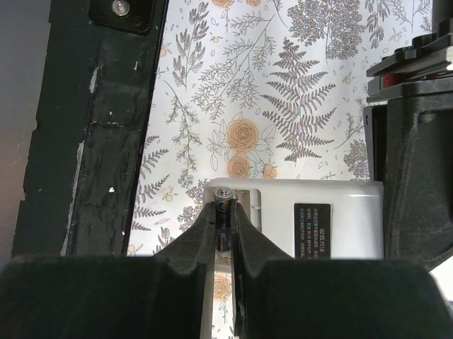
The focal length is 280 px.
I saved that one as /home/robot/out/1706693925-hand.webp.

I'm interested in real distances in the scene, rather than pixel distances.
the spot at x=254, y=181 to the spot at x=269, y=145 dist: 8 inches
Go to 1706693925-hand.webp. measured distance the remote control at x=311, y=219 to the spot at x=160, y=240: 9 inches
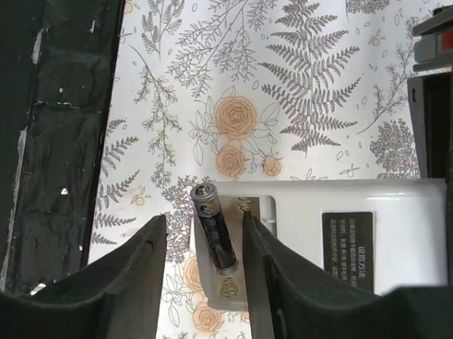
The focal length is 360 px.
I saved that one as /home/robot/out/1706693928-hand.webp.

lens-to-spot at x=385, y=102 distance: 14 inches
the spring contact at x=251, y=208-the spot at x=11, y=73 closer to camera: The spring contact at x=251, y=208
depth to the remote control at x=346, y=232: 5 inches
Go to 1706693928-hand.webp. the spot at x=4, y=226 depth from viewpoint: 12 inches
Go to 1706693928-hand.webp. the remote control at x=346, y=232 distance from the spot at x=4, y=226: 12 inches
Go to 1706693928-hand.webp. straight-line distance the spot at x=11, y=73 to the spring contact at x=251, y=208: 11 inches
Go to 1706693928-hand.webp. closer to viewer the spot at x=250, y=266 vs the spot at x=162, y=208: The spot at x=250, y=266
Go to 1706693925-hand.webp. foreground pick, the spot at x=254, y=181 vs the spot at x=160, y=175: The spot at x=254, y=181
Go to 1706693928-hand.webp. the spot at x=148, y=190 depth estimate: 13 inches
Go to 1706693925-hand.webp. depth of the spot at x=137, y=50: 13 inches
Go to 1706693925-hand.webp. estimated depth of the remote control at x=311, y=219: 5 inches
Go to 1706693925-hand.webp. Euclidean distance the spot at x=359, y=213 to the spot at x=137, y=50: 12 inches
